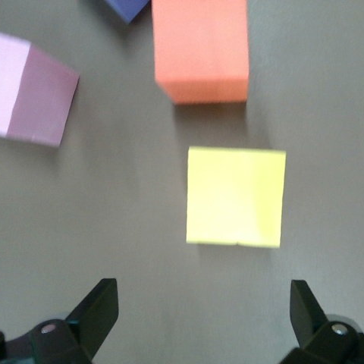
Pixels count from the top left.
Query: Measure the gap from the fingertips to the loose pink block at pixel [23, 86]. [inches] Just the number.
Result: 7.1
